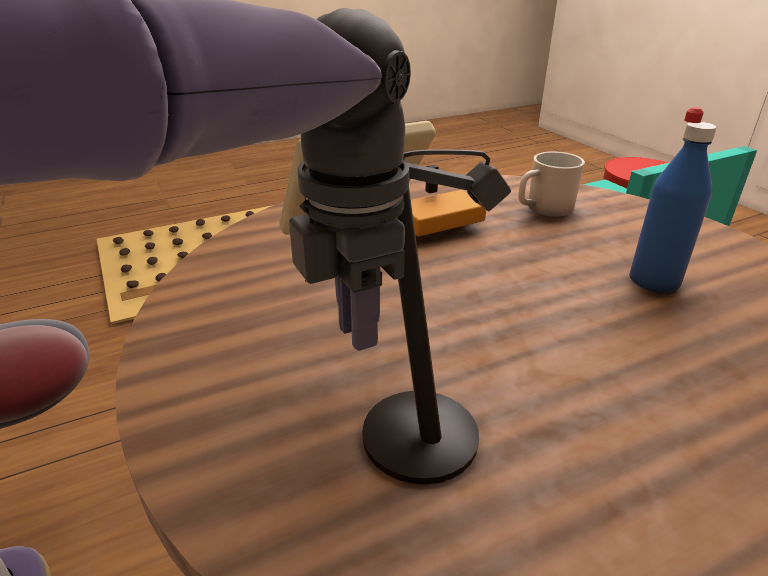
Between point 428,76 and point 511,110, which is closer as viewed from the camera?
point 428,76

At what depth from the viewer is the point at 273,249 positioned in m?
0.86

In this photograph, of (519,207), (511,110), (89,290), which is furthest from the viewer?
(511,110)

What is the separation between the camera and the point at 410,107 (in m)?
4.12

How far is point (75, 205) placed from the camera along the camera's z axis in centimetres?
286.6

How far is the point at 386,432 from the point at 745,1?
3.10 metres

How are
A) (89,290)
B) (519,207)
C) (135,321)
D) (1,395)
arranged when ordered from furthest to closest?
(89,290) → (519,207) → (1,395) → (135,321)

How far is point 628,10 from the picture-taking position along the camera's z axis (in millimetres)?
3197

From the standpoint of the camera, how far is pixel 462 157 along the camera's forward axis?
11.519 ft

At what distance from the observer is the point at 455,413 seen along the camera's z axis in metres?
0.55

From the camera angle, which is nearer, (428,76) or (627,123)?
(627,123)

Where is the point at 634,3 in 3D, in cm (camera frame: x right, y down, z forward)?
(141.5, -160.7, 315.3)

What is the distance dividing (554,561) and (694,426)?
226 millimetres

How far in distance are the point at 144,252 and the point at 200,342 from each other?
6.321 ft

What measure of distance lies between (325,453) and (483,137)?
3627mm

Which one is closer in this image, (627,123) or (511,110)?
(627,123)

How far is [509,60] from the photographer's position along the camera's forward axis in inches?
170.06

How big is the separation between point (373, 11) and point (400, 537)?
3.79 meters

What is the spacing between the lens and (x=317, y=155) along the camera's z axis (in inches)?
12.79

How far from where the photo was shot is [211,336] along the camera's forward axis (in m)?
0.68

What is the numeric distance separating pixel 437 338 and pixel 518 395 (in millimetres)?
126

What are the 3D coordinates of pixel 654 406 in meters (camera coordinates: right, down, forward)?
(0.280, 0.123, 0.577)

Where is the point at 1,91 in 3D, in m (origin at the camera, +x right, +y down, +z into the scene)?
(-0.108, -0.055, 0.157)
